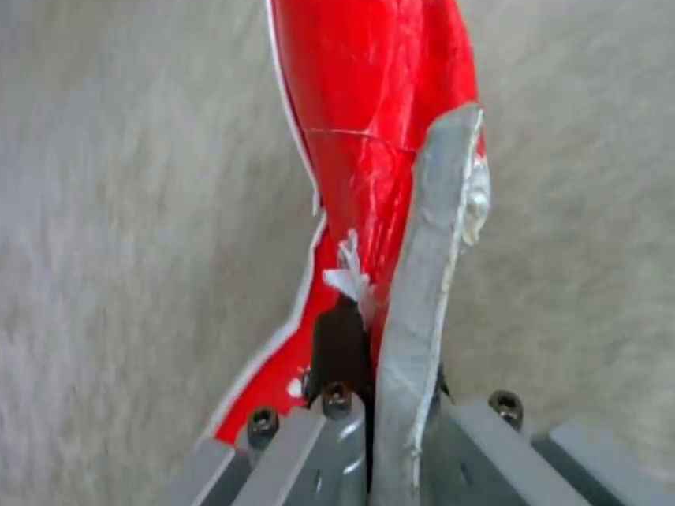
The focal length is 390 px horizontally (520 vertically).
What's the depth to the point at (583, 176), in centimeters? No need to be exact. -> 17cm
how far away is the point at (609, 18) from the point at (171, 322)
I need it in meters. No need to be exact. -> 0.22m
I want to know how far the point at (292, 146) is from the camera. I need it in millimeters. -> 175mm
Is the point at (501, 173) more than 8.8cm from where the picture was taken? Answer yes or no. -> yes
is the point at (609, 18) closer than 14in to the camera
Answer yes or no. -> yes
